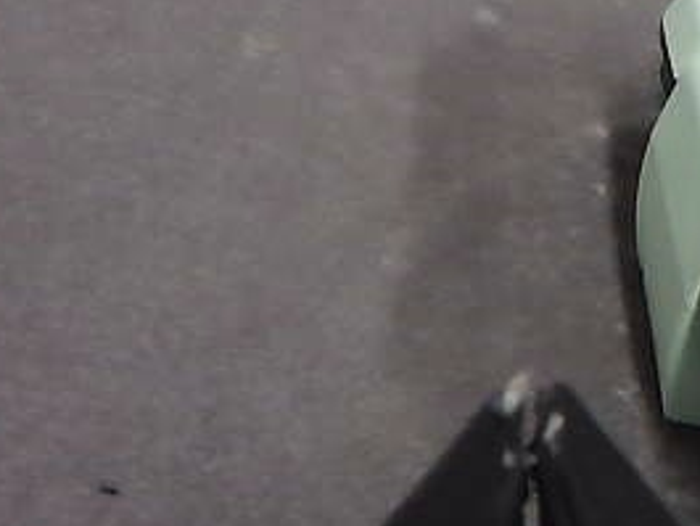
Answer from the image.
<question>What's farther from the viewpoint: point (606, 522) or point (405, 471)? Reply in plain English.</question>
<answer>Of point (606, 522) and point (405, 471), the camera is farther from point (405, 471).</answer>
<question>Give me the depth of point (260, 96). Reply in plain English.</question>
<answer>The camera sees point (260, 96) at a depth of 0.386 meters.</answer>
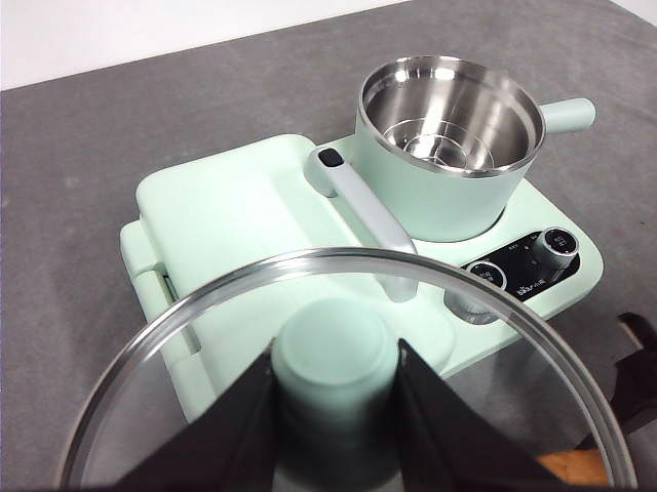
<question>What's farther from the viewpoint: point (263, 274) or point (195, 398)? Reply in plain English.</question>
<answer>Of point (263, 274) and point (195, 398), the camera is farther from point (195, 398).</answer>
<question>Give me the depth of point (268, 128). Reply in plain English.</question>
<answer>The camera sees point (268, 128) at a depth of 0.576 meters.</answer>
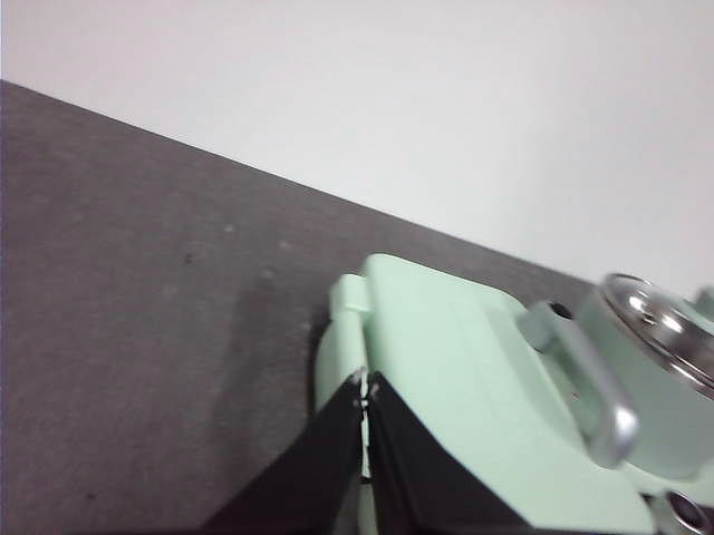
<question>What's farther from the viewpoint: point (694, 440) or point (315, 460)? Reply in plain English.</question>
<answer>Of point (694, 440) and point (315, 460), the camera is farther from point (694, 440).</answer>
<question>Give me the depth of point (402, 515). Reply in plain English.</question>
<answer>The camera sees point (402, 515) at a depth of 0.072 meters.</answer>
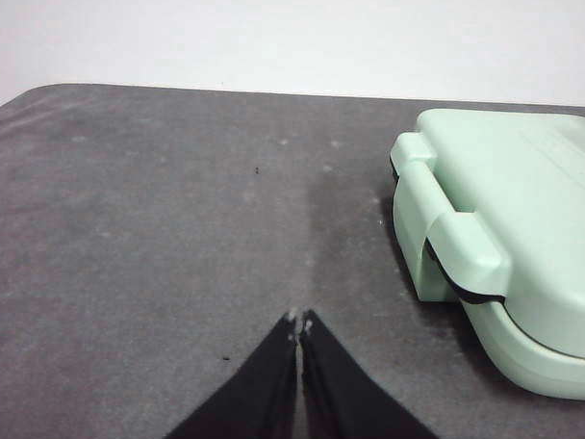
<question>What's farther from the viewpoint: point (241, 421) or point (221, 274)? Reply in plain English.</question>
<answer>Of point (241, 421) and point (221, 274), the camera is farther from point (221, 274).</answer>
<question>Give me the depth of point (277, 168). Reply in plain English.</question>
<answer>The camera sees point (277, 168) at a depth of 0.467 meters.</answer>
